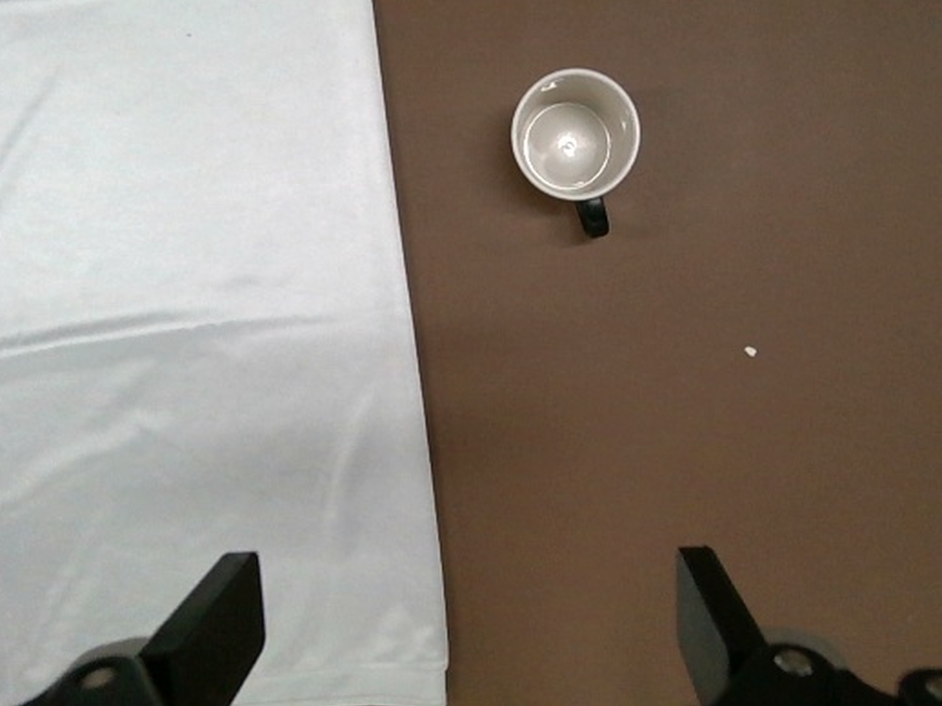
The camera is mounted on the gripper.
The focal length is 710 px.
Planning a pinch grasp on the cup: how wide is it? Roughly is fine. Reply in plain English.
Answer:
The real-world width of the cup is close to 4 inches.
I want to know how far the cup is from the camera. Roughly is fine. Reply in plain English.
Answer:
Seen from the camera, the cup lies at a depth of 23 inches.
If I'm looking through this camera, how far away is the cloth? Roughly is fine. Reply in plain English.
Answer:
The distance from the camera to the cloth is 25 inches.
